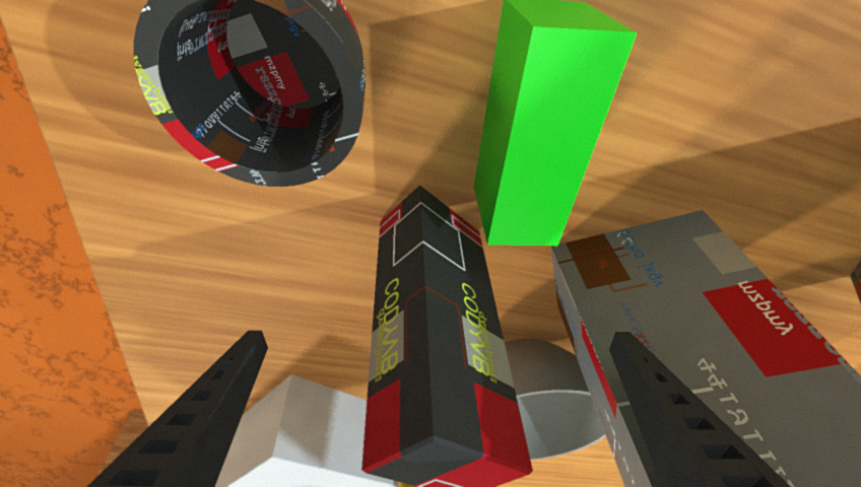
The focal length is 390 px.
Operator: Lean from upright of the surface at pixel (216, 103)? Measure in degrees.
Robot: Roughly 4°.
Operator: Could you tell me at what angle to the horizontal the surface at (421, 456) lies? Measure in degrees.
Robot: Roughly 0°.
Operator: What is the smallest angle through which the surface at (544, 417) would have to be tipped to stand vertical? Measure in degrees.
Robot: Roughly 24°.
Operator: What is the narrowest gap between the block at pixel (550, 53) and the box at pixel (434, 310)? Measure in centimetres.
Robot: Roughly 1.3 cm.
